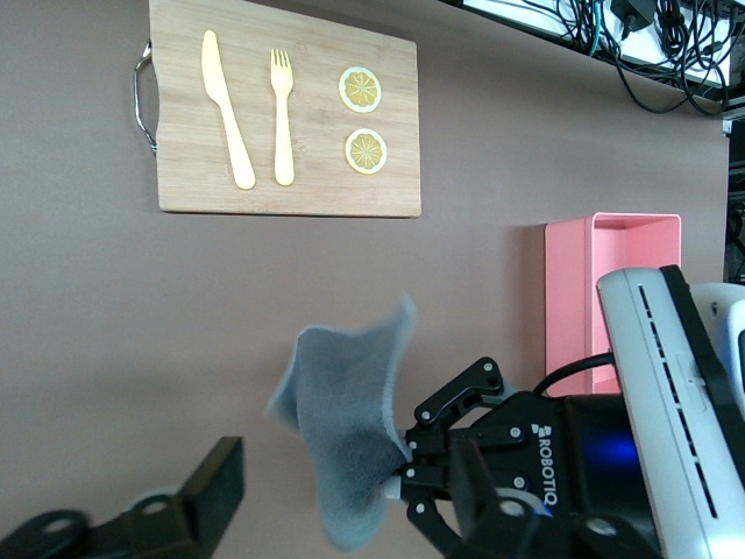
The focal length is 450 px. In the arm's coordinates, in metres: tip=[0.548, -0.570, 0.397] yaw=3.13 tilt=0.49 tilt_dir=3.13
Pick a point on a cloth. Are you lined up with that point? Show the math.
Cloth: pixel (343, 431)
Going straight down, the gripper lands at: (200, 313)
Gap right in the image ~ 0.020 m
Gap up in the image ~ -0.014 m
Image right, in the arm's axes = (cos(yaw), sin(yaw)) = (cos(3.13), sin(3.13)) = (-1.000, 0.012)
Image up, in the arm's axes = (-sin(yaw), cos(yaw)) = (-0.012, -1.000)
Move = gap right * image right + gap up * image up = 0.020 * (-1.000, 0.012) + (-0.014) * (-0.012, -1.000) = (-0.020, 0.014) m
Target = tip + move = (0.548, -0.570) + (-0.020, 0.014) = (0.528, -0.556) m
Distance to move = sqrt((-0.020)**2 + 0.014**2) = 0.024 m
Lined up (within 0.02 m)? 0.024 >= 0.02, so no
